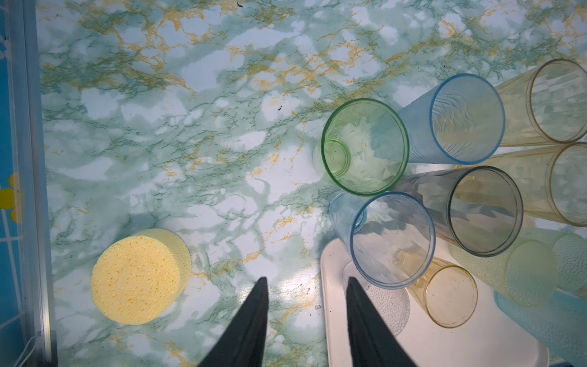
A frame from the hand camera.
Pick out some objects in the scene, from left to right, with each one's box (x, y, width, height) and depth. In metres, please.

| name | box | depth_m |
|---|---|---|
| yellow sponge | [90, 229, 101, 96] | 0.256 |
| white tray | [320, 239, 229, 128] | 0.350 |
| gray glass | [342, 262, 68, 74] | 0.246 |
| amber glass | [397, 251, 81, 77] | 0.262 |
| light green textured glass | [449, 240, 109, 67] | 0.247 |

